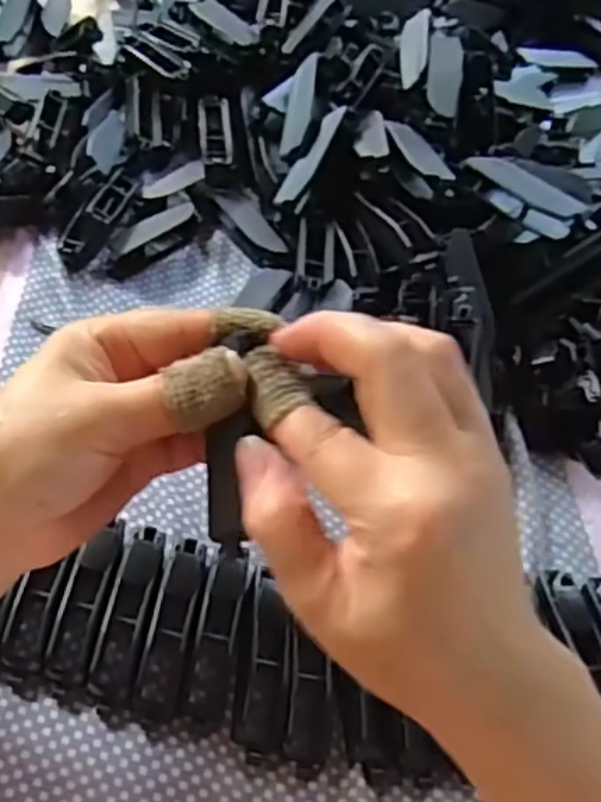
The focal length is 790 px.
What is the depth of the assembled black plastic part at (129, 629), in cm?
31.8
